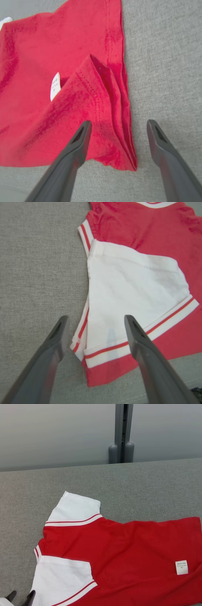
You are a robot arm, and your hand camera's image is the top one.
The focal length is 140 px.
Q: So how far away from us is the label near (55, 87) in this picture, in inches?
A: ~6.1 inches
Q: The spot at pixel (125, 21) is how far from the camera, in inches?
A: ~5.5 inches
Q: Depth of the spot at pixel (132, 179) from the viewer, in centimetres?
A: ~10.8 centimetres
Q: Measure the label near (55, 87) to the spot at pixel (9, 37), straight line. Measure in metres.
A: ~0.142 metres
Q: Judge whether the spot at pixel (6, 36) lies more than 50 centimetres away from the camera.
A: nope
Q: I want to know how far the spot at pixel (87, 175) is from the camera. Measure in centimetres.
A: ~13.3 centimetres
